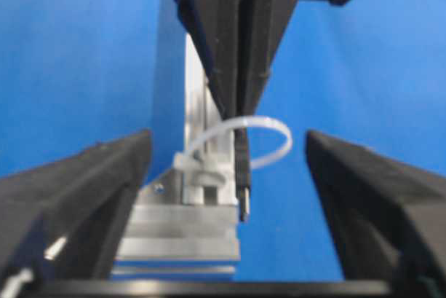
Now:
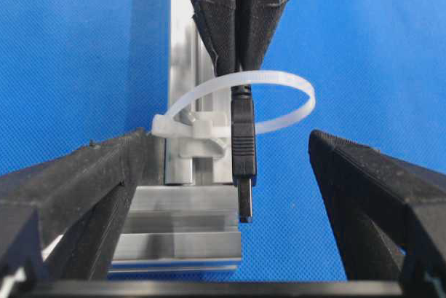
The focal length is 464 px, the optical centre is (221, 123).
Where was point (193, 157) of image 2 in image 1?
[203, 186]
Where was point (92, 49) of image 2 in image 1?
[124, 110]
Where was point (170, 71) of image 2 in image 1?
[185, 126]
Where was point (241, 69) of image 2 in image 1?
[240, 116]
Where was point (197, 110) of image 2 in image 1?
[206, 152]
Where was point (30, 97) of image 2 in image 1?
[76, 143]
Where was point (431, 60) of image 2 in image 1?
[386, 128]
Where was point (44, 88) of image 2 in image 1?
[87, 137]
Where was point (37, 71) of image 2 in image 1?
[82, 124]
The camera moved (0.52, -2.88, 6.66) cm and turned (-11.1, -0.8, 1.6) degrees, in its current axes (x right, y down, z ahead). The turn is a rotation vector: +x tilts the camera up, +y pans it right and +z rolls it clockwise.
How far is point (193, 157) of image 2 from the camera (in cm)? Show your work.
In image 1: (203, 186)
Lens distortion: small
With the camera's turn undone = (203, 186) rotated by (11.1, 0.8, -1.6) degrees = (210, 96)
Parallax in y = 96 - 157 = -61 px
Pixels from centre = 96 - 123 = -27 px
Depth = (focal length · move down - pixels from centre · move ahead) / parallax = (464 · (-2.88) - (-27) · 6.66) / (-61) = (-1336.32 - (-179.82)) / (-61) = -1156.5 / (-61) = 19.0 cm
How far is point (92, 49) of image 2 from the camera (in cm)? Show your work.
In image 1: (124, 110)
Lens distortion: small
With the camera's turn undone = (124, 110) rotated by (11.1, 0.8, -1.6) degrees = (127, 21)
Parallax in x = 127 - 92 = 35 px
Pixels from centre = 127 - 221 = -94 px
Depth = (focal length · move right - pixels from centre · move ahead) / parallax = (464 · 0.52 - (-94) · 6.66) / 35 = (241.28 - (-626.04)) / 35 = 867.32 / 35 = 24.8 cm
